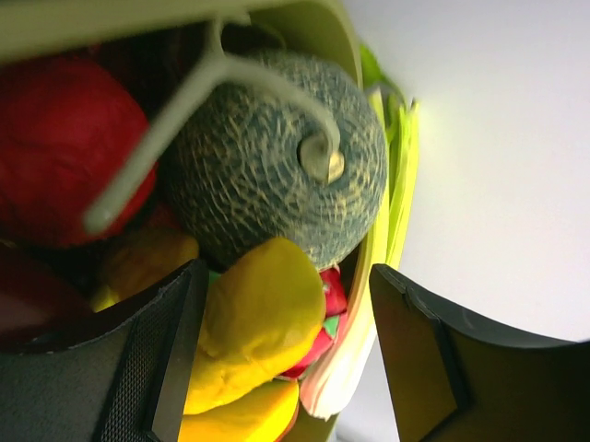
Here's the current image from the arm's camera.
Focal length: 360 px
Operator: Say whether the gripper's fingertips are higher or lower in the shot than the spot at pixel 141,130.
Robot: Lower.
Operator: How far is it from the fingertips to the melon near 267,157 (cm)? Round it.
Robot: 5 centimeters.
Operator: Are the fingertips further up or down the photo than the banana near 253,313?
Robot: Up.
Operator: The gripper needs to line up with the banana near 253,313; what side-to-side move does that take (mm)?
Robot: Left: 12 millimeters.
